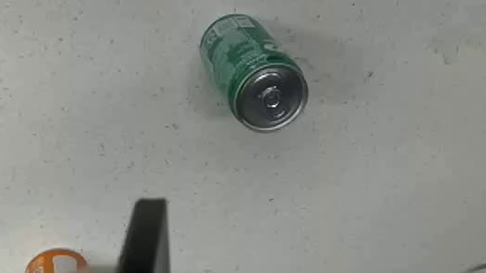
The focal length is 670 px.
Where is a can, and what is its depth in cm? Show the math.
Position in the image: (254, 73)
Endpoints: (222, 92), (282, 51)
Span in pixels = √((282 − 222)² + (92 − 51)²) = 73 px
Real span ≈ 5.1 cm
Distance = focal length × real span / span in pixels = 670 × 5.1 / 73 = 46.8 cm
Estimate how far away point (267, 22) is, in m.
0.554
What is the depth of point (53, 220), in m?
0.593
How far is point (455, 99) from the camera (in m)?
0.646
